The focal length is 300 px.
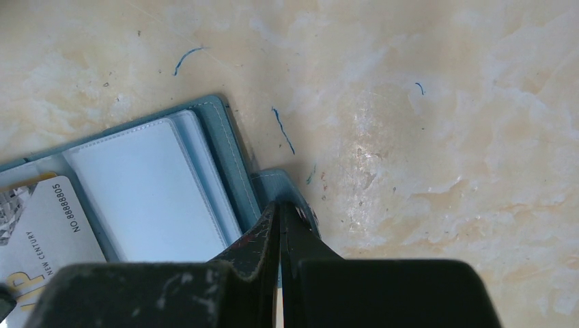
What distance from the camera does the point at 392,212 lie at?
0.500 ft

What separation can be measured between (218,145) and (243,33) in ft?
0.172

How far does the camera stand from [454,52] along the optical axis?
0.132 meters

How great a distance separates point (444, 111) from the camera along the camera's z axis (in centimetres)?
13.9

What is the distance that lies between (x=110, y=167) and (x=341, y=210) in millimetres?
115

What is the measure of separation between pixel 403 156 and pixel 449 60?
0.048 metres

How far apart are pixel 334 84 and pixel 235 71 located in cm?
4.6

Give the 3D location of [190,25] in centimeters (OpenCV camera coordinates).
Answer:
(-4.4, -6.2, 13.0)

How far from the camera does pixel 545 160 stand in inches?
5.69

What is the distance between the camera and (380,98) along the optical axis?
0.451 feet

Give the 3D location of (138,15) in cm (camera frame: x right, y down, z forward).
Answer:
(-6.7, -6.6, 12.9)

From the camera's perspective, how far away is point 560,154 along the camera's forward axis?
0.143 m

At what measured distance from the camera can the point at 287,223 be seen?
11.0 cm

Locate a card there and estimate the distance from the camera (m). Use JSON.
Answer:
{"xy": [34, 232], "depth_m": 0.135}

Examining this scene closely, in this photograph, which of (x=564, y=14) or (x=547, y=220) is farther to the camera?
(x=547, y=220)

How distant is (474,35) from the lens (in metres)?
0.130
